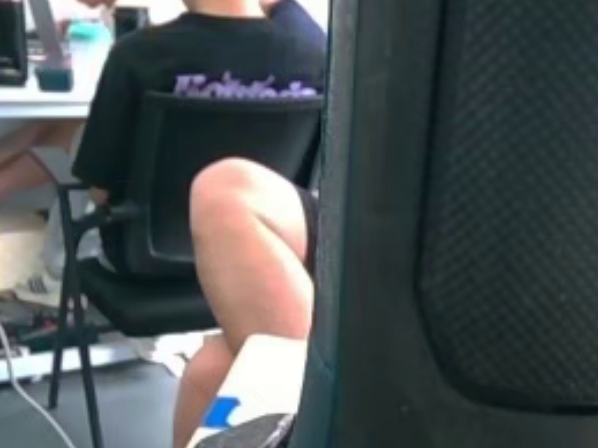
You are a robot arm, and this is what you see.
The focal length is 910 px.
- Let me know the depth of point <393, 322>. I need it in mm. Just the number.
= 66
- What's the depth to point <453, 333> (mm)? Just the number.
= 64
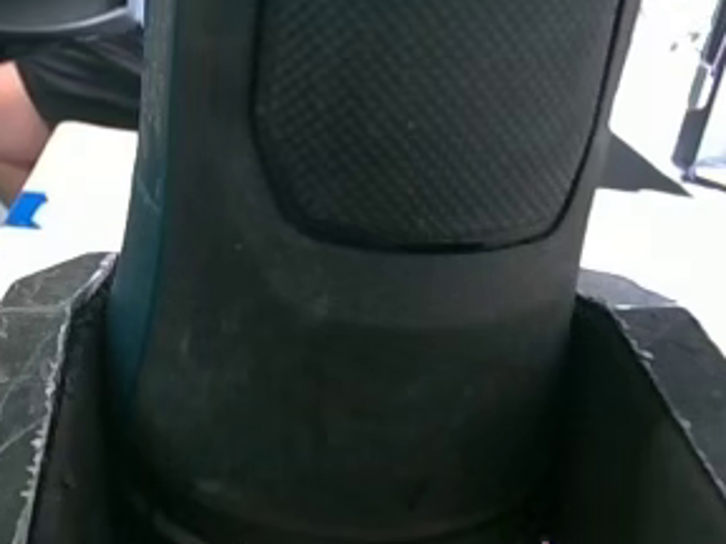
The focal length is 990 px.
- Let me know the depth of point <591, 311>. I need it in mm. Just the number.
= 81
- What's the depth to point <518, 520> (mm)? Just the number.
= 84
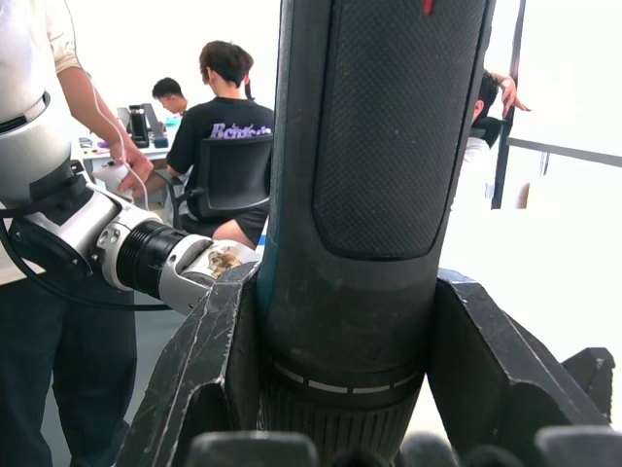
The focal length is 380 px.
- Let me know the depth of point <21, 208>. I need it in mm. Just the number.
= 258
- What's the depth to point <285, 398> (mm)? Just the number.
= 80
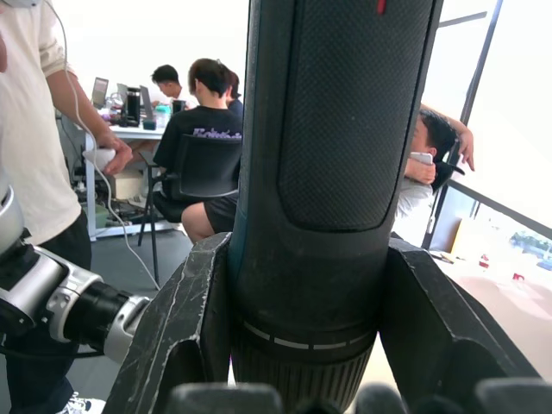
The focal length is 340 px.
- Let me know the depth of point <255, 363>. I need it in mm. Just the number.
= 82
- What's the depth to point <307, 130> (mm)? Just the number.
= 61
